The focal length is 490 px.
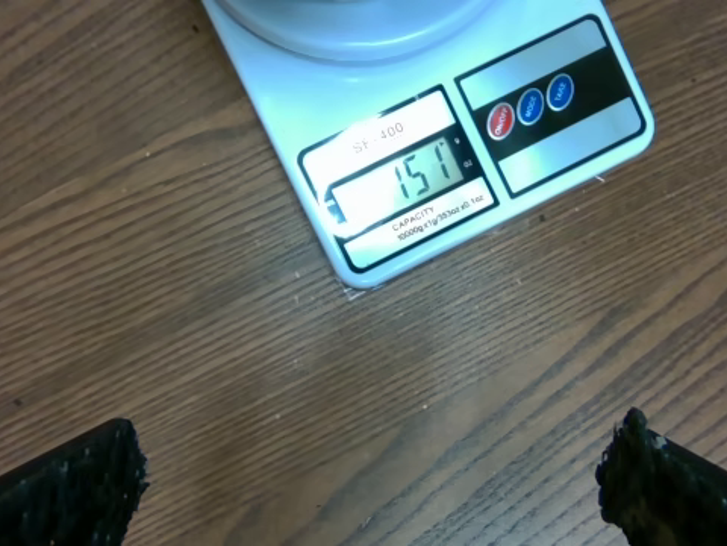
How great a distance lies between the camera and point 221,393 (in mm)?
214

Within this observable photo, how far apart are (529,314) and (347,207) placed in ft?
0.304

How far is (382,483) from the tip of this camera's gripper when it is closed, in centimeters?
12.7

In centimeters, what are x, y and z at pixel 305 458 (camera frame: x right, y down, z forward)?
(-2.5, 7.9, 21.1)

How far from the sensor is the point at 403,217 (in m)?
0.203

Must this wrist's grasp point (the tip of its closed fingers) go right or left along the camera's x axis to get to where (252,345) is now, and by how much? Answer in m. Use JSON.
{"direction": "left", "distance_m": 0.051}

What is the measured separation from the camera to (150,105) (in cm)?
22.7

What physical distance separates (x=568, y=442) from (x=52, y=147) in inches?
10.41

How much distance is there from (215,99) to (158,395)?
5.27 inches

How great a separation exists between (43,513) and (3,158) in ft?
0.692

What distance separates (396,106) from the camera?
20.4 centimetres

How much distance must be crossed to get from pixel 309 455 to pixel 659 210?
0.191 m

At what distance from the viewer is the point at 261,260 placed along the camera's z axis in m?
0.219

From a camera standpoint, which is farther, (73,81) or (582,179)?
(73,81)

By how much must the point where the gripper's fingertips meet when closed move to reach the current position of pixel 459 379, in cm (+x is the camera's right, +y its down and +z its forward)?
(3.9, 1.3, 11.8)

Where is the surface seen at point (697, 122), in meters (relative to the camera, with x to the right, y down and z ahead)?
(0.155, -0.070, 0.221)

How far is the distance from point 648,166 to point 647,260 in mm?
44

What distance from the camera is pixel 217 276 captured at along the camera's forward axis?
0.219m

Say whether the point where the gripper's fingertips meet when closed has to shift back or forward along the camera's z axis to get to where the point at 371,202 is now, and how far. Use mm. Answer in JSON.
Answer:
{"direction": "forward", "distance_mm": 108}

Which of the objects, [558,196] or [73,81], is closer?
[558,196]

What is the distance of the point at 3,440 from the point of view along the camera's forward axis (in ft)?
0.703

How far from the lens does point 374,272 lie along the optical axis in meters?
0.203

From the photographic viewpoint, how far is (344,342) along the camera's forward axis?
0.706 ft

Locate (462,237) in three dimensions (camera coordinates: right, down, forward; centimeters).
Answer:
(4.1, -1.5, 20.4)
